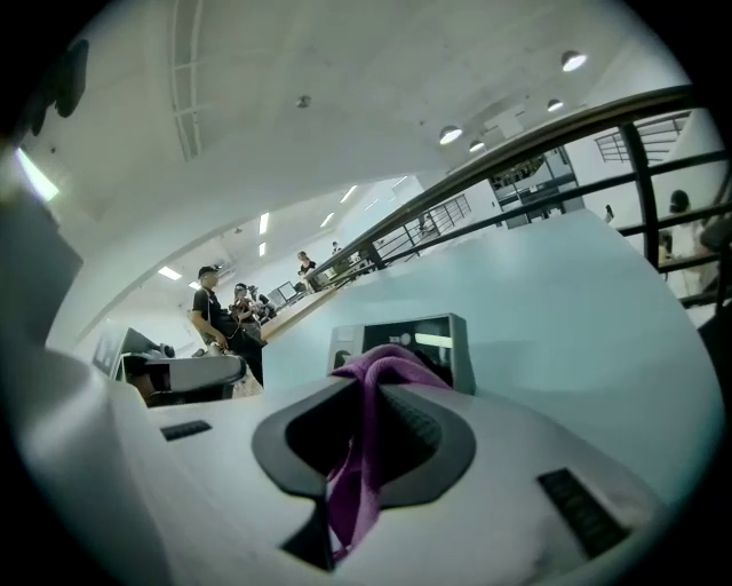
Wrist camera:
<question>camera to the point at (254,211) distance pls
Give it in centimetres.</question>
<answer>Approximately 202.0 centimetres</answer>
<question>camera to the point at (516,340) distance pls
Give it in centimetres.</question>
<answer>Approximately 16.5 centimetres</answer>
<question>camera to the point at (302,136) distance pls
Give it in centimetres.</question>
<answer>Approximately 214.6 centimetres</answer>
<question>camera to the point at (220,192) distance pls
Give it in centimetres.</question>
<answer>Approximately 167.9 centimetres</answer>
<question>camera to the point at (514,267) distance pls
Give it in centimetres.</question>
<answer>Approximately 30.2 centimetres</answer>
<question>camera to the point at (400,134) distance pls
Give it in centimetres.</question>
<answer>Approximately 310.3 centimetres</answer>
